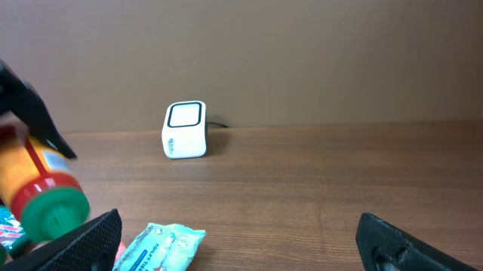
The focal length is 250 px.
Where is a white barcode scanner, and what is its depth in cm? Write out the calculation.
Pixel: (185, 128)
Opposite edges: (162, 129), (207, 129)
Apparent span = 207 - 162 = 45 px
Real span ≈ 9.4 cm
Depth = focal length · real span / apparent span = 250 · 9.4 / 45 = 52.2 cm
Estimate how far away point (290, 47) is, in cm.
54.4
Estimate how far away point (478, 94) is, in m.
0.55
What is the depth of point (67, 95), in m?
0.65
